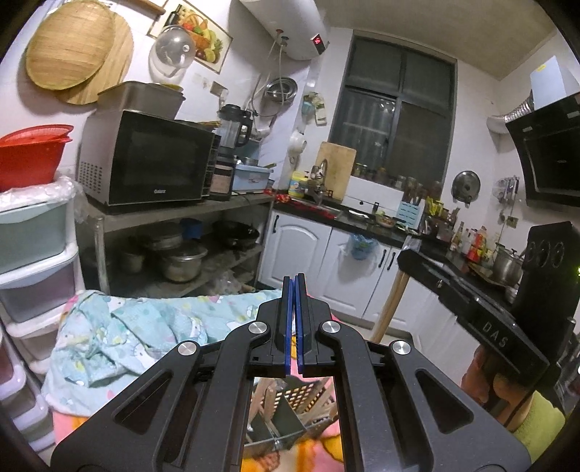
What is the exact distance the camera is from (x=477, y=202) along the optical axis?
147.9 centimetres

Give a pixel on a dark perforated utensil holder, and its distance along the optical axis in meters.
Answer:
[305, 399], 0.306 meters

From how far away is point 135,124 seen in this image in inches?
17.21

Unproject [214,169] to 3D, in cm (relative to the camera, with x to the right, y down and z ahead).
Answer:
(-30.9, -25.6, 86.3)

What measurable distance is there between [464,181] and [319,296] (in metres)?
1.589

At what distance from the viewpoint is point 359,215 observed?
5.844 feet

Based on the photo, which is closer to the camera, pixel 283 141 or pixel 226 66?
pixel 226 66

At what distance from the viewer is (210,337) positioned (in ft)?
1.428

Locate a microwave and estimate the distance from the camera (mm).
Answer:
(145, 163), 521 mm

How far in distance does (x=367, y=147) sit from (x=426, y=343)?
5.656 ft

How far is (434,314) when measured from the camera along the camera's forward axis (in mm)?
1192

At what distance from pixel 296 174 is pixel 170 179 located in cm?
143.4

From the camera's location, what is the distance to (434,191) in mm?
1655

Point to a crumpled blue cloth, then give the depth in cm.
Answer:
(138,334), 35.7 cm

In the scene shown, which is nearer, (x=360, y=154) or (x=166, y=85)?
(x=166, y=85)

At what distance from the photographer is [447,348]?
86.1 centimetres

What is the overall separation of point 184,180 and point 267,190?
0.868 meters

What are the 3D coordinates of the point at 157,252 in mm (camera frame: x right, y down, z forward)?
(-556, 91, 819)

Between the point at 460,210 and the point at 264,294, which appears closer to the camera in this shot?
the point at 264,294

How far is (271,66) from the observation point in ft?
4.769
